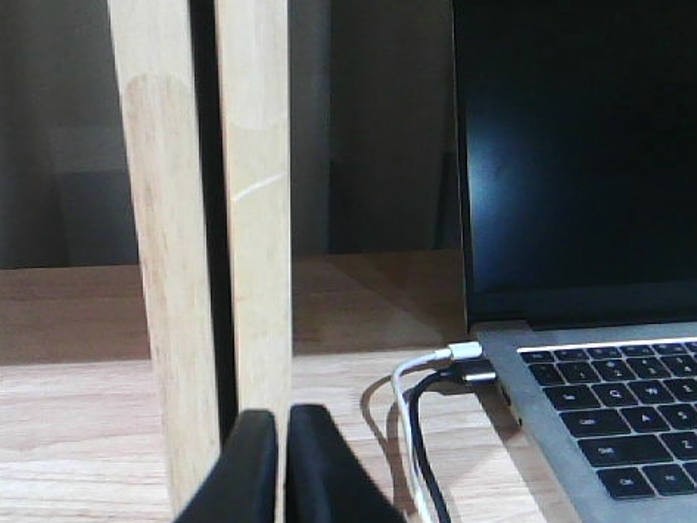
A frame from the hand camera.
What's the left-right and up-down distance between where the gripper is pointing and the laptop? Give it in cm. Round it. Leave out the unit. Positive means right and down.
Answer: +19, -3
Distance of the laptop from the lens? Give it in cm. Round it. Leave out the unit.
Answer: 41
